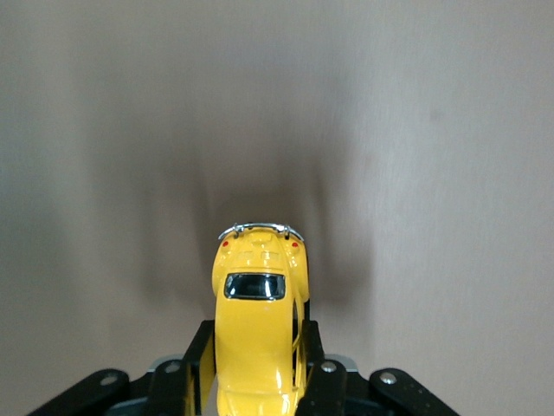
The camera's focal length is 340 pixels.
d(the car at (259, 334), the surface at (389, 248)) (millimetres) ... 74
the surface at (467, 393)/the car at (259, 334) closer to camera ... car at (259, 334)
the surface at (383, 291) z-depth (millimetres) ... 166
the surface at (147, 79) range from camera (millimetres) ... 157
